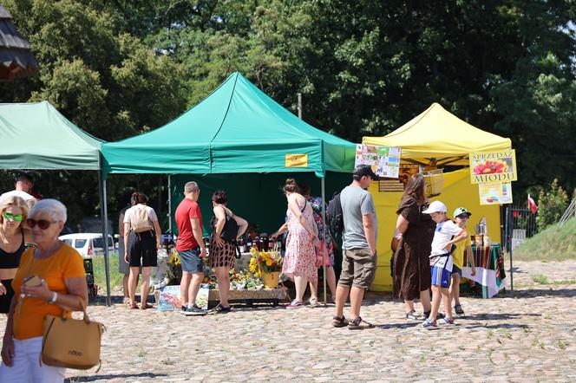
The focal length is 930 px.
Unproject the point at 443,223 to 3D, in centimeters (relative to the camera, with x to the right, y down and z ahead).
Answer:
(176, 36, 1052)

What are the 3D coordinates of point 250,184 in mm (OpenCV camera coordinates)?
(-739, -144, 18219)

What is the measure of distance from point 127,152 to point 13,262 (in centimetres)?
566

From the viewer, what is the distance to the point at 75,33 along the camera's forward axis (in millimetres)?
34531

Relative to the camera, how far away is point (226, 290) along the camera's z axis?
1267 cm

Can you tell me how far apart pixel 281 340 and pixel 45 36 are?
87.6ft

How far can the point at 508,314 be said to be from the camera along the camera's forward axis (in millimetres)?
11875

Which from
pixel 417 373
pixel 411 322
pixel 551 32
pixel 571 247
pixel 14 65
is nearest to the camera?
pixel 14 65

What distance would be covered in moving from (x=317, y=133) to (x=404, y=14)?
902 inches

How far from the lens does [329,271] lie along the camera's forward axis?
44.8 ft

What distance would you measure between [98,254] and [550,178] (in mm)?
17191

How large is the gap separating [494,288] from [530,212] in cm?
2024

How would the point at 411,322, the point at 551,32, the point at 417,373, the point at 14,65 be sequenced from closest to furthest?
1. the point at 14,65
2. the point at 417,373
3. the point at 411,322
4. the point at 551,32

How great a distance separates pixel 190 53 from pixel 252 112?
86.9ft

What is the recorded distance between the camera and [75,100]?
3456 centimetres

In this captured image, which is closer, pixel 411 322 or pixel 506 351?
pixel 506 351

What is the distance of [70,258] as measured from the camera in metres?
5.12

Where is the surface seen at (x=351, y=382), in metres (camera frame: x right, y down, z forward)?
(0.52, 1.55, 7.52)

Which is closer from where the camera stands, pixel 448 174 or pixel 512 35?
pixel 448 174

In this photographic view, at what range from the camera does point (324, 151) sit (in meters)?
12.9

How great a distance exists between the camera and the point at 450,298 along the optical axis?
1073cm

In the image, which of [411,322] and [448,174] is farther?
[448,174]

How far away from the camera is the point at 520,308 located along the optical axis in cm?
1270
